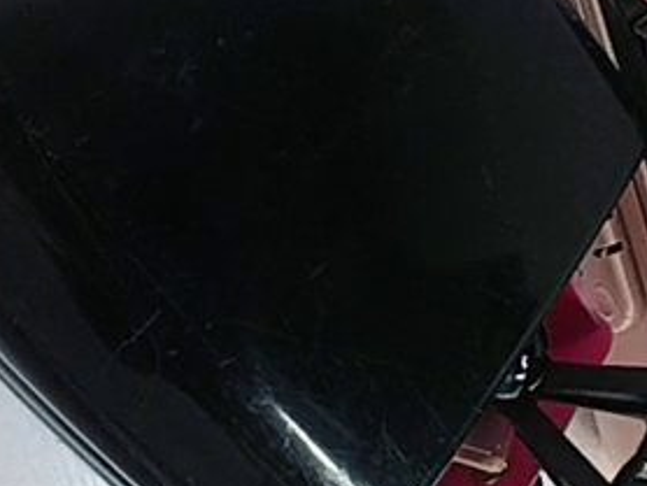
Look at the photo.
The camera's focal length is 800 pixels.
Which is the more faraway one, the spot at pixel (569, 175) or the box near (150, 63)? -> The spot at pixel (569, 175)
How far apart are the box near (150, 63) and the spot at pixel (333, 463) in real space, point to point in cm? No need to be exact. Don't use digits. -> Nine centimetres
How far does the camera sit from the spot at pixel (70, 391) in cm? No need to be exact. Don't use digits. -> Fifteen centimetres
